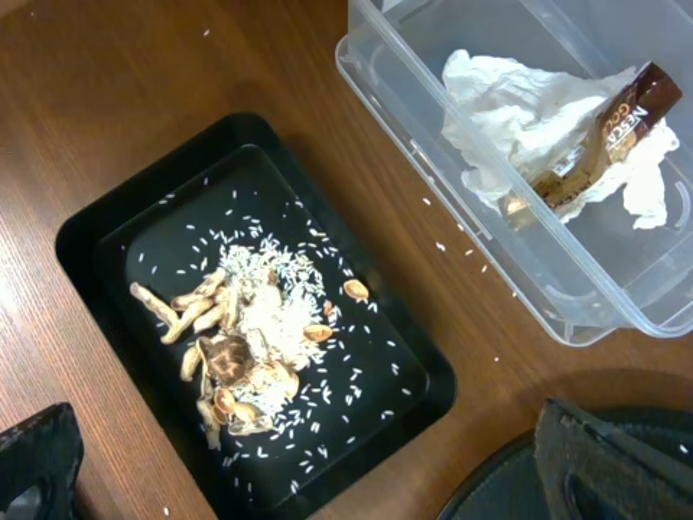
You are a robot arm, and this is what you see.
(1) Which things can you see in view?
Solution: Black tray, rice-like grains, peanuts and shells, a brown mushroom-like piece, clear container, crumpled white paper, brown-and-gold wrapper, round dark object, table
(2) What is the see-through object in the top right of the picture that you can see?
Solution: It is a clear plastic container.
(3) So how far away from us is the surface at (465, 286) in this picture (centimeters)? Write numbers in words.
Solution: thirty-nine centimetres
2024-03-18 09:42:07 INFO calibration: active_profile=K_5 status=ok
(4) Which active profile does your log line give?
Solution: K_5
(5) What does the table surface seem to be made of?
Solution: Brown wood or wood-look laminate
(6) What distance is the spot seen at (527, 116) from the camera at (centimeters)? Write numbers in words.
Solution: thirty-eight centimetres
